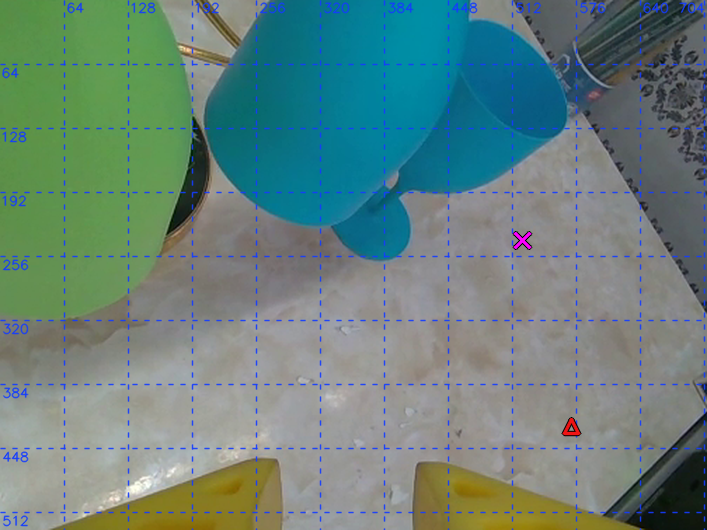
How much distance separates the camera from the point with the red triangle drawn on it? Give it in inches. 17.8
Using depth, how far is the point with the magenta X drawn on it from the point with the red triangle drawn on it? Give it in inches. 6.8
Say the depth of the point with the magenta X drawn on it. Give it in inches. 20.5
